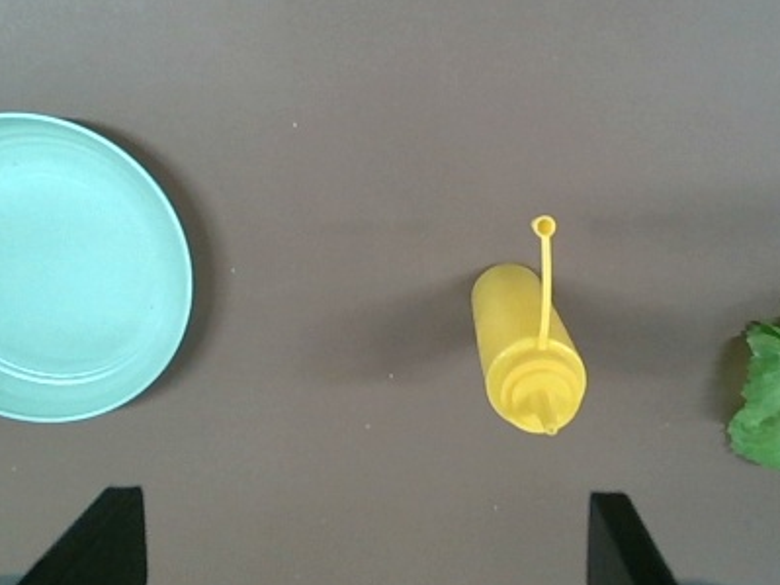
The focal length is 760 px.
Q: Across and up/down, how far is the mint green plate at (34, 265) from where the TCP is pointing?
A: Move 23.7 centimetres to the left and 0.2 centimetres up to align with the mint green plate.
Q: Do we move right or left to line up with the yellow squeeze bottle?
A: Right for the yellow squeeze bottle.
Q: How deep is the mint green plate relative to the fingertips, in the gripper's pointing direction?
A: Around 32.5 centimetres to go.
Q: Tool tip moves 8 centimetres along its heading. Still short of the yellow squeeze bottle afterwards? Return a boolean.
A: true
